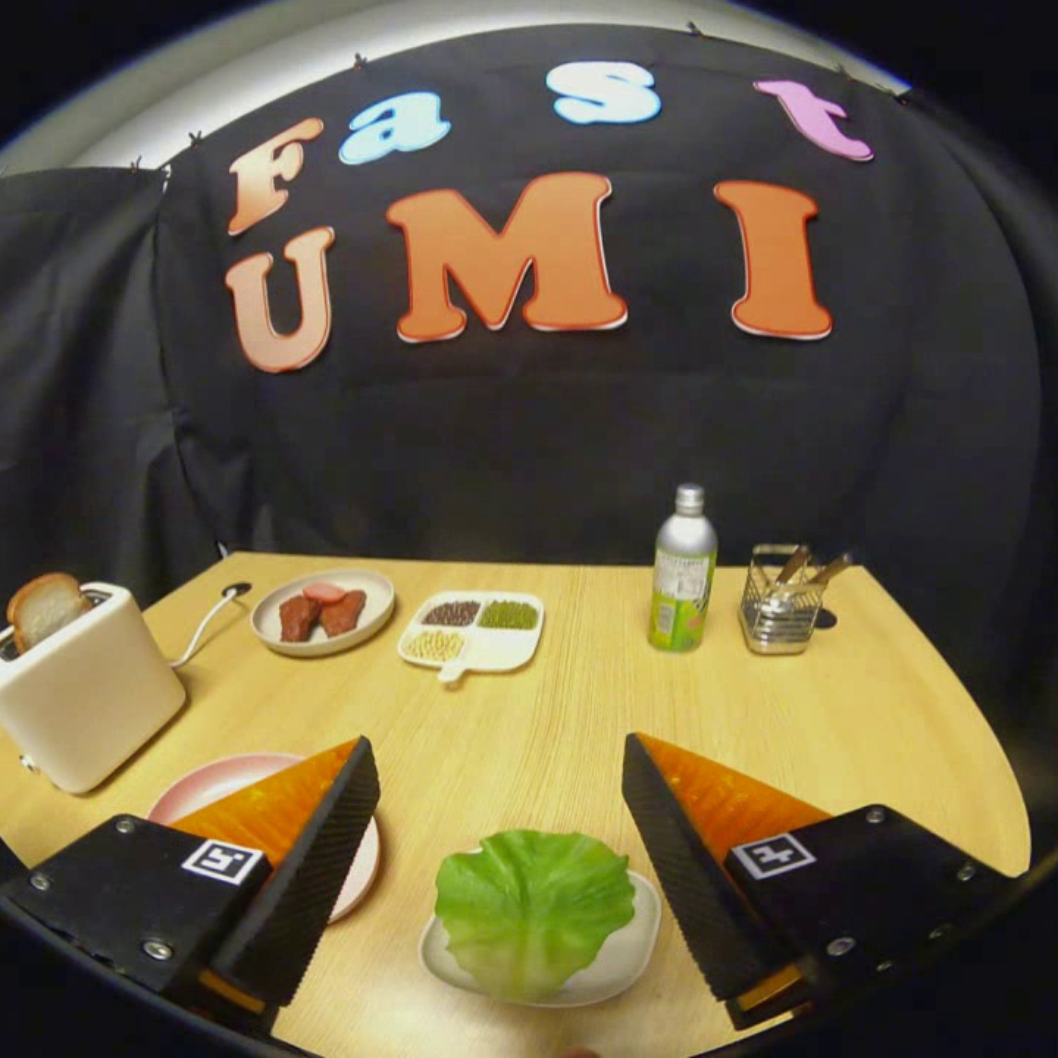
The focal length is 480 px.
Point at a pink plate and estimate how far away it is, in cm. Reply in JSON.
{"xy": [231, 773], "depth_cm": 31.2}
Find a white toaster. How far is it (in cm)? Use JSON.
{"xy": [100, 663], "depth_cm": 31.0}
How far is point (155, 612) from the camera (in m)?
0.640
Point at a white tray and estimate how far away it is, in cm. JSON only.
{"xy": [498, 648], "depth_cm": 48.5}
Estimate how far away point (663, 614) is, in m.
0.441
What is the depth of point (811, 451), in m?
0.604
